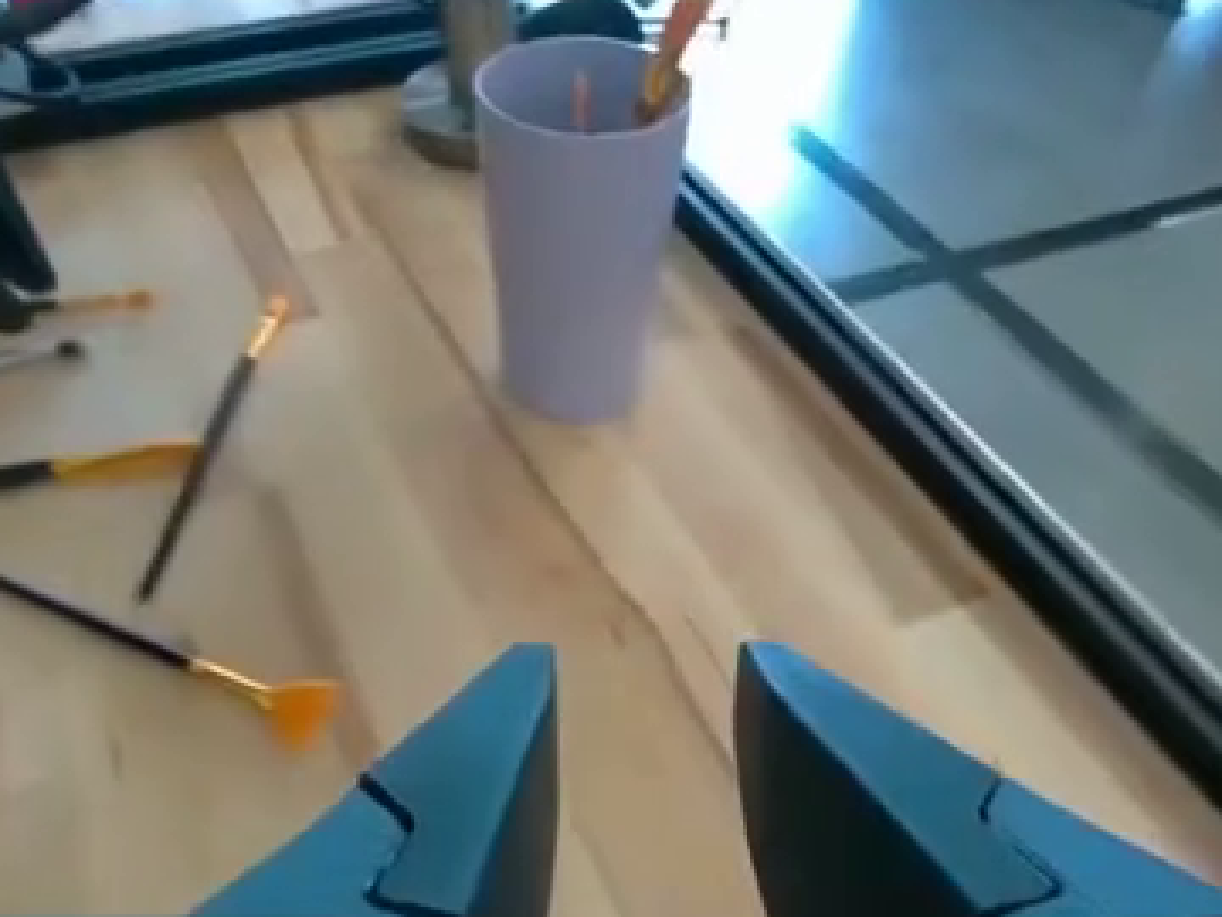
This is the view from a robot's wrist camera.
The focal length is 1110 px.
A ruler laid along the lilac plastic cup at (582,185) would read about 15 centimetres.
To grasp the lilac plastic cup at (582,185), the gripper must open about 6 centimetres.
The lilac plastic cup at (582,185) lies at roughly 37 centimetres from the camera.
